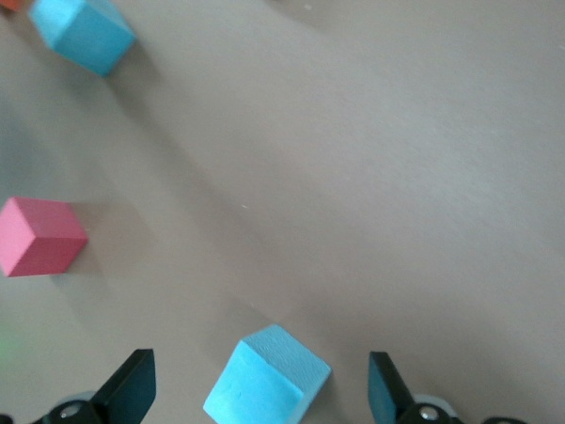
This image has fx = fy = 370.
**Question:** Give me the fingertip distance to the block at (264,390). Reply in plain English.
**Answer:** Straight-line range from the fingertips to the block at (264,390): 9.9 cm.

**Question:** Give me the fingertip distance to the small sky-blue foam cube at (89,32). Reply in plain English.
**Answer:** Straight-line range from the fingertips to the small sky-blue foam cube at (89,32): 38.7 cm.

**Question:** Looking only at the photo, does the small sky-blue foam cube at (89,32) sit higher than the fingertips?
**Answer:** Yes.

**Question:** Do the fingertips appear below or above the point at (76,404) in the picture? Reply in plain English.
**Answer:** The fingertips appear above the point at (76,404) in the picture.

